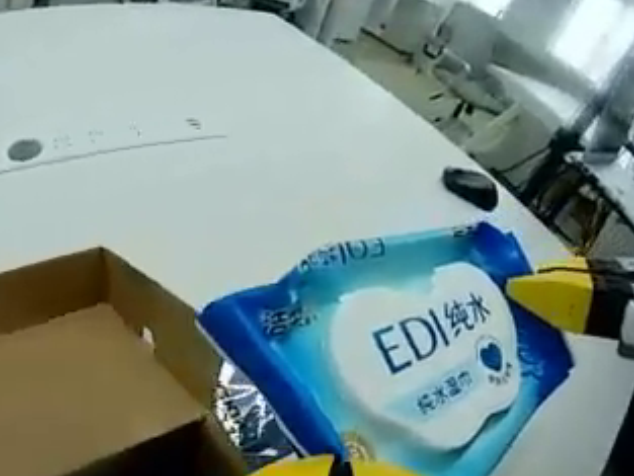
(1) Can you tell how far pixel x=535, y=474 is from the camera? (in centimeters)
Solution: about 29.7 cm
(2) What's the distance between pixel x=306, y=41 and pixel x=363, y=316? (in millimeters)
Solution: about 945 mm
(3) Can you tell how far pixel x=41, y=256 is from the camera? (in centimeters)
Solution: about 29.6 cm
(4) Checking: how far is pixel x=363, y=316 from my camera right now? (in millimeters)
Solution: about 153 mm
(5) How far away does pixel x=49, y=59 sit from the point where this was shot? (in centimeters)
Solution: about 52.6 cm
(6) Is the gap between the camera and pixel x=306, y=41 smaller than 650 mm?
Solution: no
